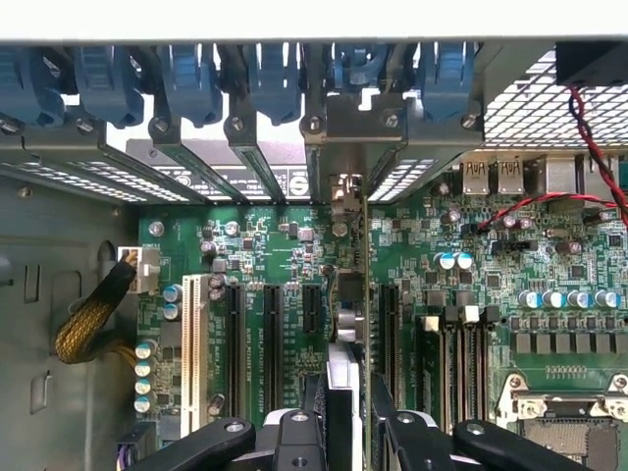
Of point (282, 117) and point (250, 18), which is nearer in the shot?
point (250, 18)

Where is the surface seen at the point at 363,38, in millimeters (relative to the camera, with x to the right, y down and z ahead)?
(8, -32, 62)

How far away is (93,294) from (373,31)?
139mm

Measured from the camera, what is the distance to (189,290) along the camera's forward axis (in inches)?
7.80

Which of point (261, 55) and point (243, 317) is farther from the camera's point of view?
point (243, 317)

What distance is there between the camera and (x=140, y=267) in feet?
0.62

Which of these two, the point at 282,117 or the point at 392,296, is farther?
the point at 392,296

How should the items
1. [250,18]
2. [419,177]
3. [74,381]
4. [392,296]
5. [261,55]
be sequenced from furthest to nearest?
[392,296], [74,381], [419,177], [261,55], [250,18]

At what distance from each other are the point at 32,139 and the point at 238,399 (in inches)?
6.16

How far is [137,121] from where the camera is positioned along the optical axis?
10.0 centimetres

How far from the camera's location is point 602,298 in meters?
0.20

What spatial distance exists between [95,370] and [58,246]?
64mm

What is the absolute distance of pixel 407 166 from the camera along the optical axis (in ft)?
0.41

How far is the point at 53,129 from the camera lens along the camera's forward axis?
102mm

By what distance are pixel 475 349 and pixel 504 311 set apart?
27mm

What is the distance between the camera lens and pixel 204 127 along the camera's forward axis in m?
0.11

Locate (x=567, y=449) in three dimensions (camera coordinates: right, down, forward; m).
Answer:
(0.134, 0.111, 0.201)

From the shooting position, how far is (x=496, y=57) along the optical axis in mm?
95

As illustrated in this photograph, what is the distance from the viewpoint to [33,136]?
10.2cm

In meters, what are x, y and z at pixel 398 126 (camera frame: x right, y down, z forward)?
(0.023, -0.030, 0.102)

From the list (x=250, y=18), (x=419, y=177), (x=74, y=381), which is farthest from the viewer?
(x=74, y=381)

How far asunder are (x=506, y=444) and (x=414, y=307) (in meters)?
0.12
